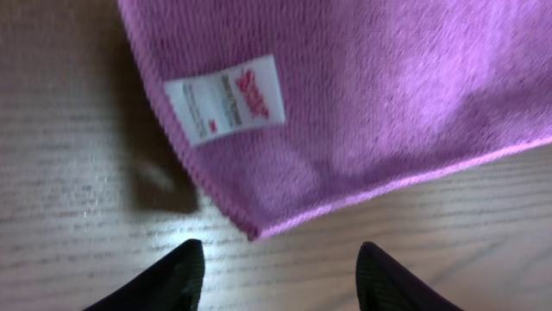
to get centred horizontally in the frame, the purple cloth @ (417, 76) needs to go left.
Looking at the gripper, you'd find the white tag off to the left in this shot.
